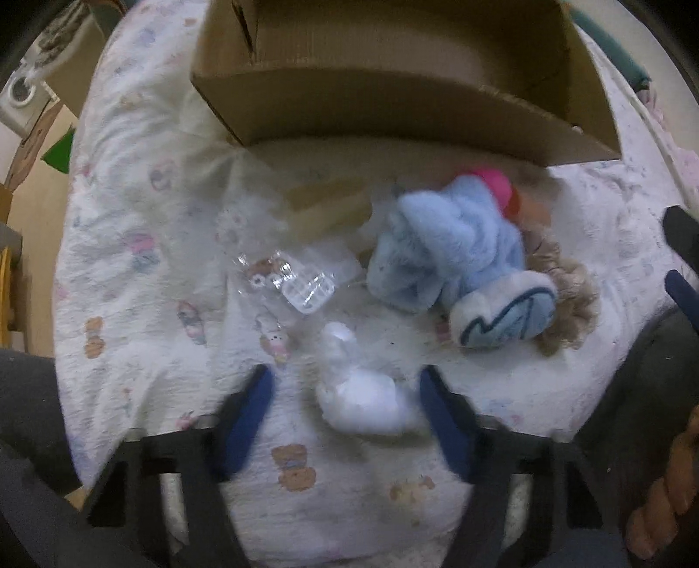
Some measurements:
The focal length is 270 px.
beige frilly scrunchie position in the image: [563, 302]
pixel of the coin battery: coin battery not visible
